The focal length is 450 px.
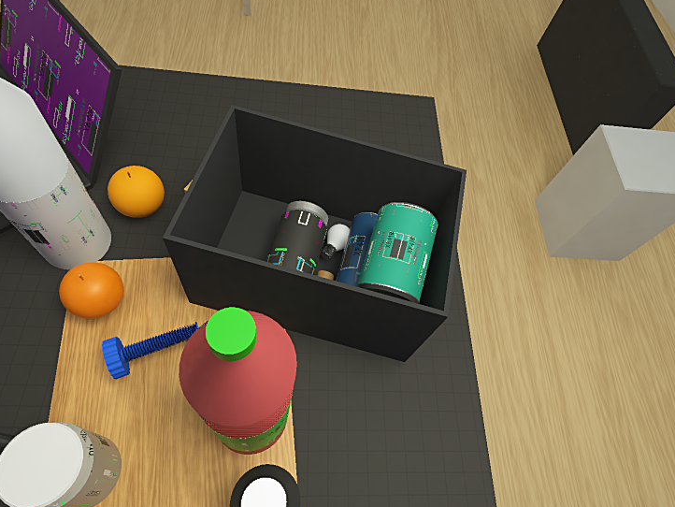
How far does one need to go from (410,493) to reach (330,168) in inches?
16.36

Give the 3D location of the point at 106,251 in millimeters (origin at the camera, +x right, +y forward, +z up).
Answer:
(-319, 622, 3)

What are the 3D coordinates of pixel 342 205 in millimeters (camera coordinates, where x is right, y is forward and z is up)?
(7, 667, 72)

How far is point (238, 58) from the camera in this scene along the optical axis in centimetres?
204.8

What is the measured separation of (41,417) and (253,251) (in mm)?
320

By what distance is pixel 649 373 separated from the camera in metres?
1.553

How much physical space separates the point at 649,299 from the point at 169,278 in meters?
1.792

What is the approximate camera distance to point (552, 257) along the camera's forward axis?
1.740 m

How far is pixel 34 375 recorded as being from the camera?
538mm

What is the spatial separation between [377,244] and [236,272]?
0.528 ft

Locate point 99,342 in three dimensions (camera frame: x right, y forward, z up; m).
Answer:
(-0.298, 0.563, -0.112)

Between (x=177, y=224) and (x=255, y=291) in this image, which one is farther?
(x=255, y=291)

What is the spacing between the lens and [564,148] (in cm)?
204.3

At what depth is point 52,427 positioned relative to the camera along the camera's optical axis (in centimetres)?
41.0

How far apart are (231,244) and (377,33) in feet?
6.503

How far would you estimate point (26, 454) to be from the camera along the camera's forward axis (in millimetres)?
397

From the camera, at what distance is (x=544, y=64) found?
90.57 inches

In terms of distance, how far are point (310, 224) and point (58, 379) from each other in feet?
1.174

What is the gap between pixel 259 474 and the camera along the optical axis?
371 millimetres
